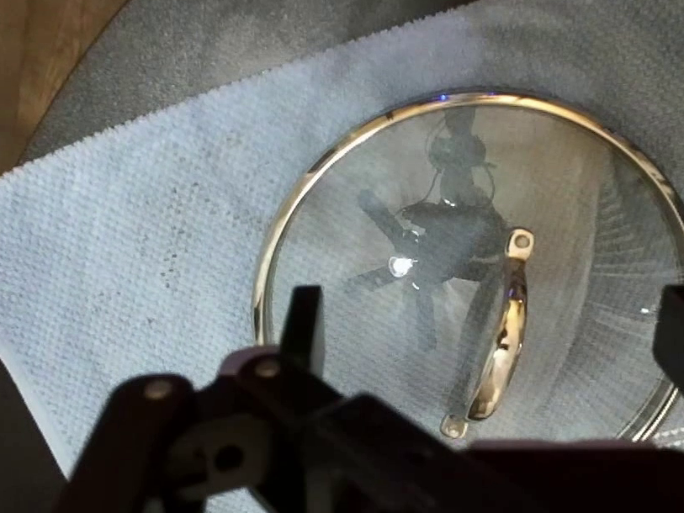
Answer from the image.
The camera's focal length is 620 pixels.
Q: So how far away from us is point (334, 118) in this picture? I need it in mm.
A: around 329 millimetres
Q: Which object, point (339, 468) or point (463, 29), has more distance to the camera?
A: point (463, 29)
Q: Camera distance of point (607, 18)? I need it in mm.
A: around 299 millimetres
